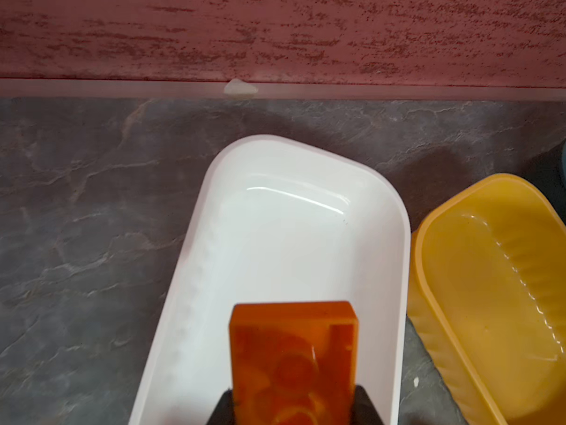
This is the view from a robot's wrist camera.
**I need to know which of the orange brick at <294, 351> and the surface at <191, 369> is farther from the camera.**
surface at <191, 369>

**Guess how far the surface at <321, 87> is from the lens. [inches]**
14.8

**what is distance of the surface at <293, 61> to the camera
[inches]**
13.5

**Please tell me the depth of the surface at <386, 297> as seen from the camera. [inches]**
9.6

**The surface at <86, 271> — depth? [inches]**
10.1

**Let me check the distance from the surface at <321, 87> to the orange brick at <294, 351>. [inches]**
13.7

**distance the surface at <386, 297> and the surface at <191, 369>
[inches]**
6.4

